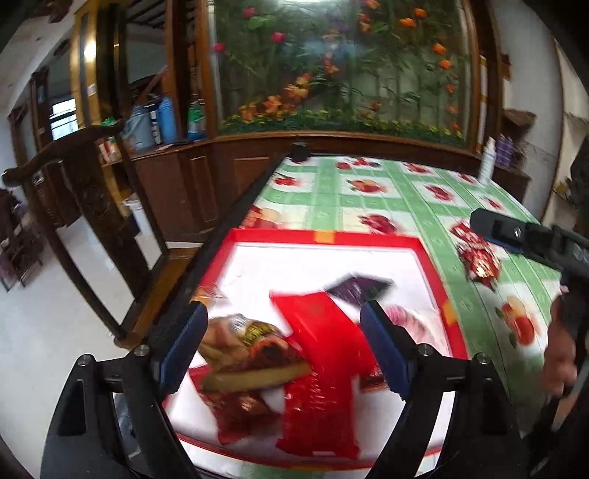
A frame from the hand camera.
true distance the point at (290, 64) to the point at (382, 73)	22.6 inches
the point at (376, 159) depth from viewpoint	26.9 inches
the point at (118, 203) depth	64.6 inches
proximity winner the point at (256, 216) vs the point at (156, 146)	the point at (256, 216)
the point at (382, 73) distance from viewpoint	40.1 inches
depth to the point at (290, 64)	41.5 inches
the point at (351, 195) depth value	18.2 inches
